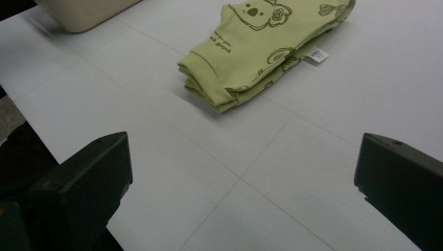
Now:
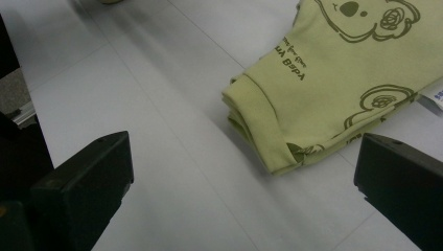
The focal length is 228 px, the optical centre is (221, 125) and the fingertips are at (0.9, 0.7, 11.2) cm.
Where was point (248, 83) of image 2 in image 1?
[194, 56]
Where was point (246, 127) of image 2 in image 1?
[197, 83]
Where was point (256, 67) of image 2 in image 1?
[198, 47]
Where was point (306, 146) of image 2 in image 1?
[237, 88]
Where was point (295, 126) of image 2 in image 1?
[228, 79]
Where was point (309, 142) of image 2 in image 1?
[239, 85]
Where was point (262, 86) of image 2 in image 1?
[204, 57]
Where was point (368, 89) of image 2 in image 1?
[270, 53]
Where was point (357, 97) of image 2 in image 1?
[265, 58]
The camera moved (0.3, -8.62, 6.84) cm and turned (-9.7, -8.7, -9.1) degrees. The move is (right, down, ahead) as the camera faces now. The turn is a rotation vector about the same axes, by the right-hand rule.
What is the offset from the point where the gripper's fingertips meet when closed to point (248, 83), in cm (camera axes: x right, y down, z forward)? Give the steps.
Same point in image 1: (194, 56)
Lens distortion: small
Without the rotation = (194, 56) rotated by (9.7, 8.7, 9.1) degrees = (243, 11)
Shift in y = 11 - 83 = -72 px
Pixels from centre = 11 - 125 = -114 px
Depth = (focal length * move down - pixels from centre * move ahead) / shift = (228 * (-8.62) - (-114) * 6.84) / (-72) = (-1965.36 - (-779.76)) / (-72) = -1185.6 / (-72) = 16.5 cm
Right of the camera = (x - centre x) * depth / focal length = (248 - 221) * 16.5 / 228 = 2.0 cm
Down from the camera = (y - centre y) * depth / focal length = (83 - 125) * 16.5 / 228 = -3.0 cm
From the fingertips = (right, down, depth) - fingertips = (2.0, -3.0, 16.5) - (0.9, 0.7, 11.2) = (1.1, -3.7, 5.3) cm
Between the fingers? no
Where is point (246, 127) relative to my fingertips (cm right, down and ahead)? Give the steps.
Same point in image 1: (197, 83)
Lens distortion: small
Without the rotation = (197, 83) rotated by (9.7, 8.7, 9.1) degrees = (242, 41)
Shift in y = 41 - 127 = -86 px
Pixels from centre = 41 - 125 = -84 px
Depth = (focal length * move down - pixels from centre * move ahead) / shift = (228 * (-8.62) - (-84) * 6.84) / (-86) = (-1965.36 - (-574.56)) / (-86) = -1390.8 / (-86) = 16.2 cm
Right of the camera = (x - centre x) * depth / focal length = (246 - 221) * 16.2 / 228 = 1.8 cm
Down from the camera = (y - centre y) * depth / focal length = (127 - 125) * 16.2 / 228 = 0.1 cm
From the fingertips = (right, down, depth) - fingertips = (1.8, 0.1, 16.2) - (0.9, 0.7, 11.2) = (0.9, -0.6, 5.0) cm
Between the fingers? no
